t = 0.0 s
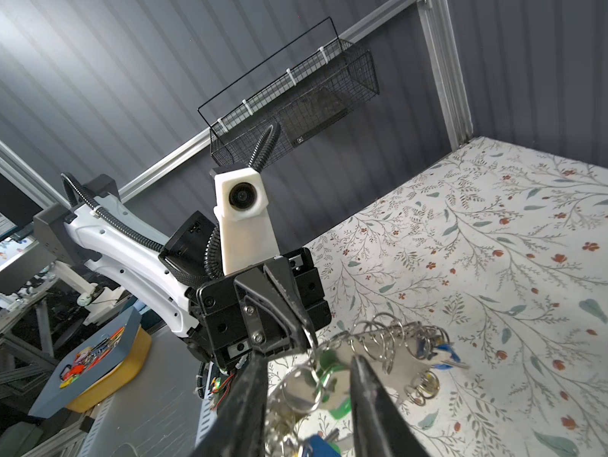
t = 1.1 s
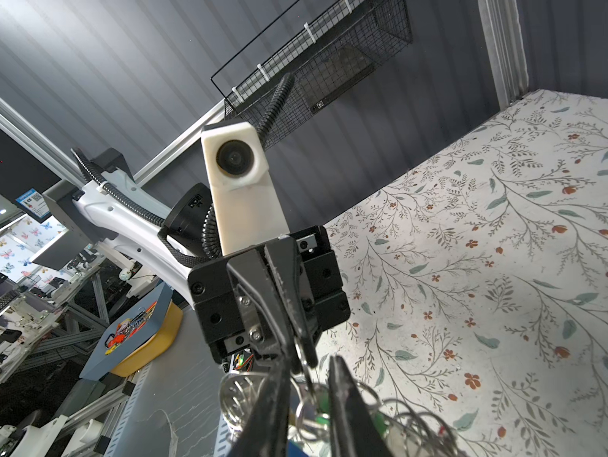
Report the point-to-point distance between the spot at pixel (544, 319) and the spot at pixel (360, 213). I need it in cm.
approximately 40.4 centimeters
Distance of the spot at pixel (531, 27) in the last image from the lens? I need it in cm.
approximately 52.1 centimeters
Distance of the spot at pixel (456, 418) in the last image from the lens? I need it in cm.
approximately 28.5 centimeters
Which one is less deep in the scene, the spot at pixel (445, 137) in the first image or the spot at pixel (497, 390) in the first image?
the spot at pixel (497, 390) in the first image
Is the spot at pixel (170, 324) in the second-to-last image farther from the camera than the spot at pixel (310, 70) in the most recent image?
no
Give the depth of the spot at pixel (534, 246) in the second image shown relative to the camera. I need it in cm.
approximately 35.2 centimeters
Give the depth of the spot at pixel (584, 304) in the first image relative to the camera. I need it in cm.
approximately 31.8 centimeters
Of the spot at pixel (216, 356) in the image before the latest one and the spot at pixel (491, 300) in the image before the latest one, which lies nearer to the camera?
the spot at pixel (216, 356) in the image before the latest one
